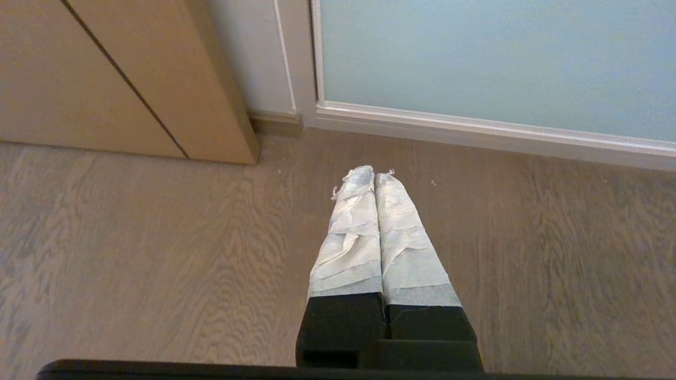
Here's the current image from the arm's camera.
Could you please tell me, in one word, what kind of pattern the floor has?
Woodgrain

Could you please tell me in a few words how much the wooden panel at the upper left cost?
The photo can't tell that

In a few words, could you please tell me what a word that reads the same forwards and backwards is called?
A palindrome

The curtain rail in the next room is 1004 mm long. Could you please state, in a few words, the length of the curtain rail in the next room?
1004 mm

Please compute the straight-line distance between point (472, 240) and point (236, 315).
Around 533 millimetres

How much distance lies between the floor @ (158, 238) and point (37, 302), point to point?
Around 263 millimetres

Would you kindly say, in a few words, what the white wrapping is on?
On the gripper's fingers

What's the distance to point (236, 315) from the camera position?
Around 697 millimetres

